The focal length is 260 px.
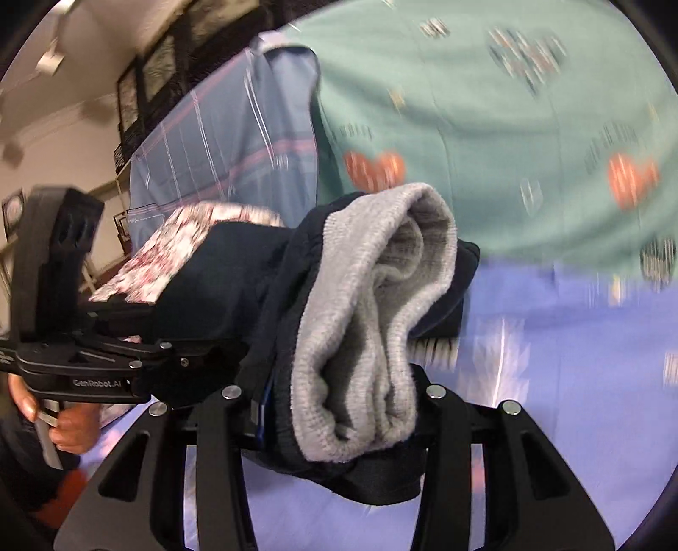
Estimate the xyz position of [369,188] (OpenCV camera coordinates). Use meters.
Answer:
(0.079, -0.205, 0.581)

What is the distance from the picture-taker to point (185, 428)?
2.54 inches

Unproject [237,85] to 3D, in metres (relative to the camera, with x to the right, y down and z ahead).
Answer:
(-0.286, -0.554, 0.567)

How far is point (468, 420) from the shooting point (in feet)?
0.210

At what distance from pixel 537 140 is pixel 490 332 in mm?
359

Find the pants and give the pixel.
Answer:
(220, 288)

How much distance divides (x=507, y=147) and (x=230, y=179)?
0.761 m

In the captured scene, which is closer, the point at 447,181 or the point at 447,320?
the point at 447,320

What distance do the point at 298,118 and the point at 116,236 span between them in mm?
2030

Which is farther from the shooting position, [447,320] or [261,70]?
[261,70]

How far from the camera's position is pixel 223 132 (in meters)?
0.672

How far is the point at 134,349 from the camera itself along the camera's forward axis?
0.326 feet

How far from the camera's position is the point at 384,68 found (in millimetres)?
391

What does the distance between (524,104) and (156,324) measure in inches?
23.54

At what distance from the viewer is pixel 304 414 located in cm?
7.3

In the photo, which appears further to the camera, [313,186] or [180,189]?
[180,189]

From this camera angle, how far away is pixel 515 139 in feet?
1.127

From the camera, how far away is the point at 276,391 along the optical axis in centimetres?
8.9
